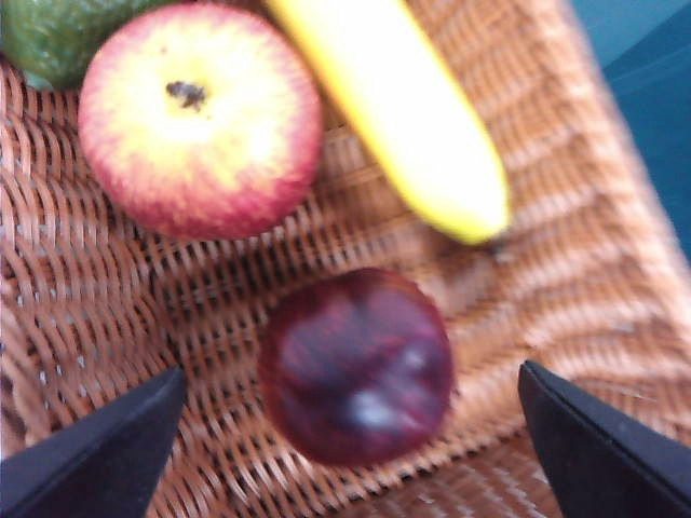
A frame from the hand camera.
[request] From the wrist camera view, how far is the red-yellow peach-like fruit seen at (200, 118) from the fingertips (centimetres)? Return JSON.
[reply] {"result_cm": 7.8}
[request] From the wrist camera view, how far is the green fruit seen at (54, 32) from the fingertips (centimetres)? Return JSON.
[reply] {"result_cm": 13.8}
[request] From the wrist camera view, how far is the plum seen at (356, 366) from the fingertips (centimetres)? Return JSON.
[reply] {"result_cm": 0.3}
[request] From the wrist camera view, how far is the wicker basket seen at (561, 271) from the fingertips (centimetres)? Return JSON.
[reply] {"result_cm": 8.9}
